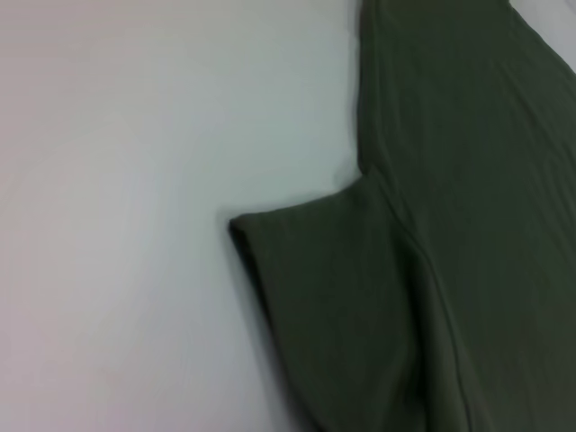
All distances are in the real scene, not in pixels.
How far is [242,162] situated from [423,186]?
0.132m

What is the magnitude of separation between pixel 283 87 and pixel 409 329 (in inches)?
5.21

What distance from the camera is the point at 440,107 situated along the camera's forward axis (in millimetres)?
389

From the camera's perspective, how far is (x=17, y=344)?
14.4cm

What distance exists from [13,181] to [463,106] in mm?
341

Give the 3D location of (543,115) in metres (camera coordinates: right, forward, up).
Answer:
(0.248, 0.526, 0.098)

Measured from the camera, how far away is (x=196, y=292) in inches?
7.37

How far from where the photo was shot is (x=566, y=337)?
1.133ft

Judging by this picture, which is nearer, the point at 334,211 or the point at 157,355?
the point at 157,355

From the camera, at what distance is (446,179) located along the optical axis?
0.344 m

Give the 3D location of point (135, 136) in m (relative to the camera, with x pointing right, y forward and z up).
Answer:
(-0.054, 0.201, 0.030)

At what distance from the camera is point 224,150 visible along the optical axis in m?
0.228

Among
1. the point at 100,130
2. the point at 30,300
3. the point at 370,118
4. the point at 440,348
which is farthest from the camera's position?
the point at 370,118

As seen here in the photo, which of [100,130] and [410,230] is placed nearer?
[100,130]

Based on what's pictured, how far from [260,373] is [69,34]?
0.141 meters

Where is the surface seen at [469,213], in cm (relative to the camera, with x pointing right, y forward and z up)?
(11.6, 34.1, 0.3)

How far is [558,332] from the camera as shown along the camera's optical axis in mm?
342

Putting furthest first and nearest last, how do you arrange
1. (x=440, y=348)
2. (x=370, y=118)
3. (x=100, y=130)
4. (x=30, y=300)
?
1. (x=370, y=118)
2. (x=440, y=348)
3. (x=100, y=130)
4. (x=30, y=300)

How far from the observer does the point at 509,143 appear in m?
0.443

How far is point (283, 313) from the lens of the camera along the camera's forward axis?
20.8 cm

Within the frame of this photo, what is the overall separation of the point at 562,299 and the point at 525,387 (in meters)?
0.103

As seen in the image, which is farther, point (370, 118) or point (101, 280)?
point (370, 118)
